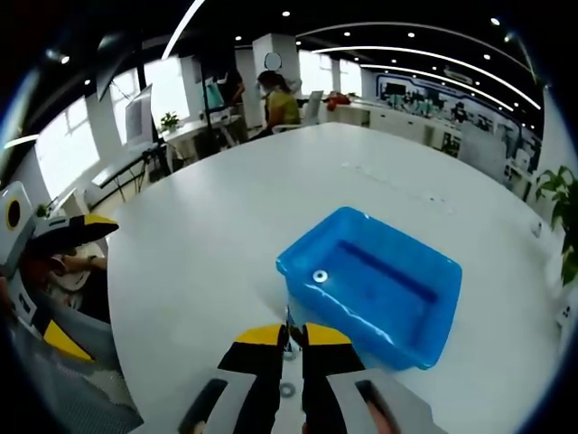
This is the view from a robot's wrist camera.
From this vantage point, how far off is the blue container near 297,258? [centimeters]
Approximately 19.4 centimetres.

I need to know: is point 448,209 over 54 centimetres from the camera?
No.

Please report the distance between the lens and point 424,300. [centimeters]
Its depth is about 17.2 centimetres.

